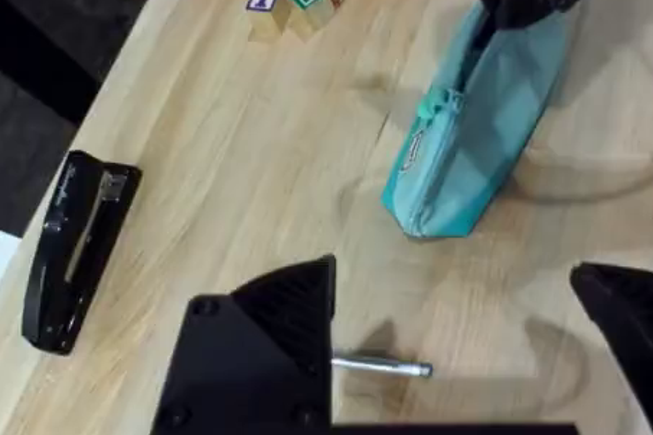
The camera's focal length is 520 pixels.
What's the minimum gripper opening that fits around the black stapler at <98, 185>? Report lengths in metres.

0.058 metres

